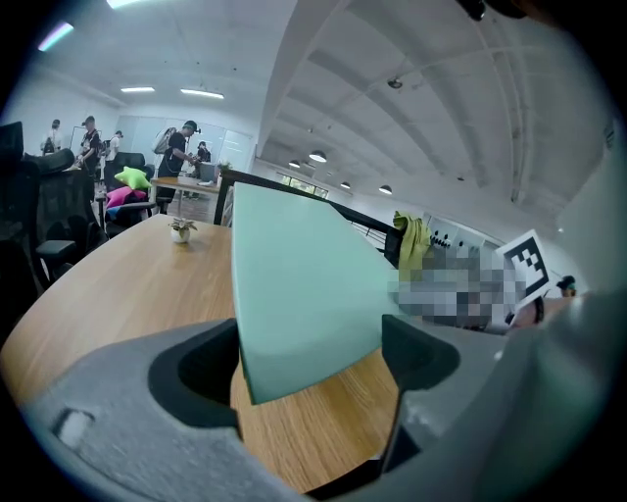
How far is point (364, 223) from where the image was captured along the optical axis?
1057 mm

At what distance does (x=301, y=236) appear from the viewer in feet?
0.442

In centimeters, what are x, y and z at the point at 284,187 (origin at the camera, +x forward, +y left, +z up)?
(75.4, 15.3, 31.2)

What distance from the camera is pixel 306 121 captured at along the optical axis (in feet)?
13.061

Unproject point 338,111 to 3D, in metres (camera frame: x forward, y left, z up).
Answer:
(3.184, -0.698, 3.697)

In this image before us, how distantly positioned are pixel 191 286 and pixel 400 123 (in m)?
4.861

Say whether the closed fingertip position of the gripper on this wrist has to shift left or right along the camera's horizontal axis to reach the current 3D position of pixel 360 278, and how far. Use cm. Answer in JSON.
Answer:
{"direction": "right", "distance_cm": 3.3}

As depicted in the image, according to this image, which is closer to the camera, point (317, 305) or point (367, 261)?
point (317, 305)

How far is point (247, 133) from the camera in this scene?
151.60 inches

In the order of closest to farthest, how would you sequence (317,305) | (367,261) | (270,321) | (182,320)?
1. (270,321)
2. (317,305)
3. (367,261)
4. (182,320)

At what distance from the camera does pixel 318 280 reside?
109mm

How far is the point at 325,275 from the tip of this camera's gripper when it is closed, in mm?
31

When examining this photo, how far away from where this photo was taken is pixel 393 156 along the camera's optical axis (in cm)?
447.2

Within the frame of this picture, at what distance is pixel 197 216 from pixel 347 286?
3.655 meters

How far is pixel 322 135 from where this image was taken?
4.629m

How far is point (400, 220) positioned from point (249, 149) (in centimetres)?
504.4

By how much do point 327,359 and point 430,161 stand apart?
6.118 metres

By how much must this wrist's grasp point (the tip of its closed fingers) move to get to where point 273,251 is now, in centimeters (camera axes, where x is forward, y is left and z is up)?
(0.2, 3.8, 4.9)

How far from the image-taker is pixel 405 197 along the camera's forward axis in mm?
5604

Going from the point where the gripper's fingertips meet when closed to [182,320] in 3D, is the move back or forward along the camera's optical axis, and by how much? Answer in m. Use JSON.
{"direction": "forward", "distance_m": 0.076}

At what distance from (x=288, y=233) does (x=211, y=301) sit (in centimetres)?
25.2

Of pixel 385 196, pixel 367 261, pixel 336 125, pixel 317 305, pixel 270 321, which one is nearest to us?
pixel 270 321

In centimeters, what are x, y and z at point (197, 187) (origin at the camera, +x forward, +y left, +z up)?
(139.3, 134.4, 67.7)

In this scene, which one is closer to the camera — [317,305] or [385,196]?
[317,305]

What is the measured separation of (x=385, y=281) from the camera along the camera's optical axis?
0.438 feet

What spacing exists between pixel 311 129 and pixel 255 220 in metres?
5.626
